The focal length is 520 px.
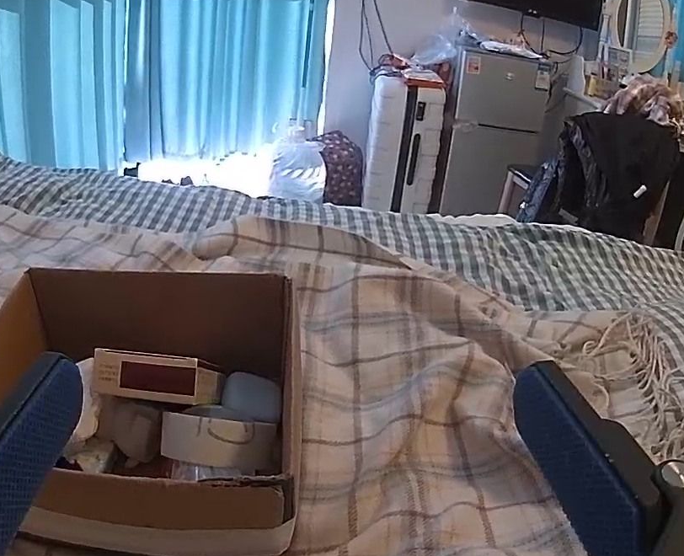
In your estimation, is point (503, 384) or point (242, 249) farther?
point (242, 249)

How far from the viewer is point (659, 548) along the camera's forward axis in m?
0.057

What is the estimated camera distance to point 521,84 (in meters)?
1.941

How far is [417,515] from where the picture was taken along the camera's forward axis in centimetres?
32.0

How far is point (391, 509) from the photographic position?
0.325 meters

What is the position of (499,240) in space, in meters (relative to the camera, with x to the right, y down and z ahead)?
(0.214, -0.047, 0.685)

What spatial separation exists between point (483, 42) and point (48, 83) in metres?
1.708

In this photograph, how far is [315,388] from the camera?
1.403 feet

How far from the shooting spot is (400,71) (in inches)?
79.65

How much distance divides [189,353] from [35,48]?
1.487 meters

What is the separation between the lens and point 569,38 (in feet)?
7.025

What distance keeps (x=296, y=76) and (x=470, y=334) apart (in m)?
2.189

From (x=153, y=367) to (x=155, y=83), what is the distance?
92.41 inches

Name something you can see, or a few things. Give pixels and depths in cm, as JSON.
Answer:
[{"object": "white box", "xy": [217, 436], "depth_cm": 30.1}]

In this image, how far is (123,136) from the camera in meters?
2.356

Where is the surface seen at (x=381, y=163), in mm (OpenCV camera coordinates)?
(163, -467, 2089)

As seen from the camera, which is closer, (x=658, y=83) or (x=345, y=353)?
(x=345, y=353)

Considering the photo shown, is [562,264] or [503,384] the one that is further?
[562,264]
